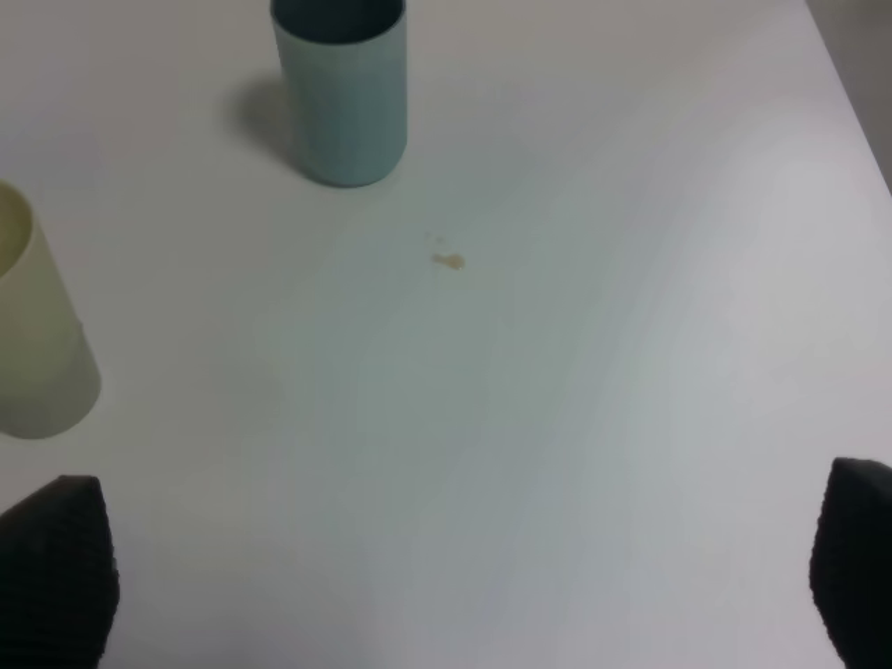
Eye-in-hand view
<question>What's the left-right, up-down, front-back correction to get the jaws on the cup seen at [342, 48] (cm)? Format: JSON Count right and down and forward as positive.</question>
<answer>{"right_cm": -4.4, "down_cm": -4.3, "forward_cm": 33.6}</answer>
